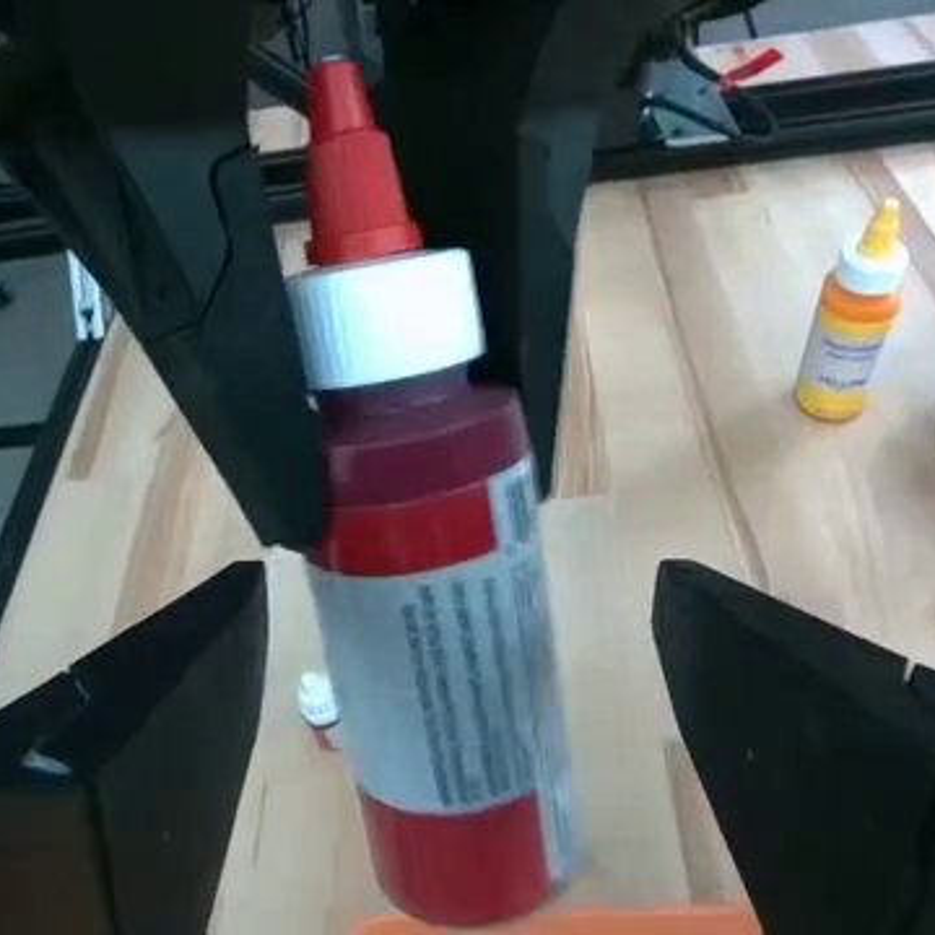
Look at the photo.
Someone meant to say 'the left one' of the yellow bottle at (858,310) and the red food coloring bottle at (424,562), as the camera sees them, but said 'the right one' by mistake. Which did they intend, the yellow bottle at (858,310) or the red food coloring bottle at (424,562)? Answer: The red food coloring bottle.
After the wrist spins the camera half a turn around its viewing axis, where would the red food coloring bottle at (424,562) be relative to the yellow bottle at (858,310): right or left? Answer: Right.
